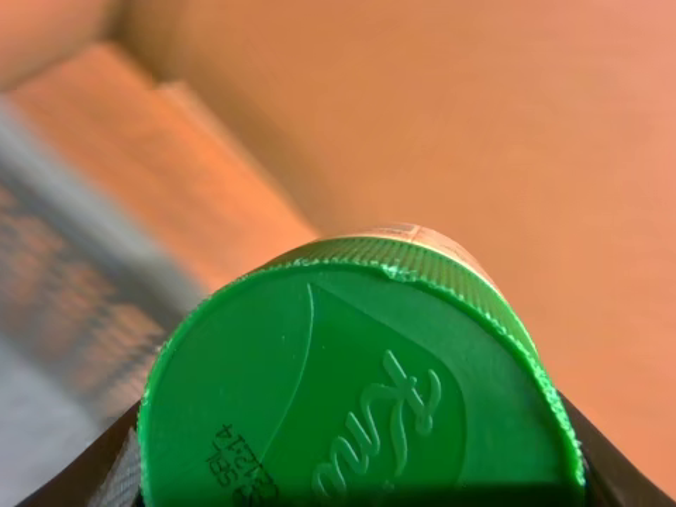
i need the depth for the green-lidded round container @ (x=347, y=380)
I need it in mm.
64 millimeters
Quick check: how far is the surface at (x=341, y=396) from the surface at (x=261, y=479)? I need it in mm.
17 millimeters
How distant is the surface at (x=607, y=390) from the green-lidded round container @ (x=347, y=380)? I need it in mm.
719 millimeters
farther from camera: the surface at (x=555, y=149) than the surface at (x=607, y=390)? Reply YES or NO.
NO
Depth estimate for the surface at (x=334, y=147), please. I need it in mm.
589 millimeters
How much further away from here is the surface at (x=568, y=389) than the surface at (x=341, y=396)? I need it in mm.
619 millimeters
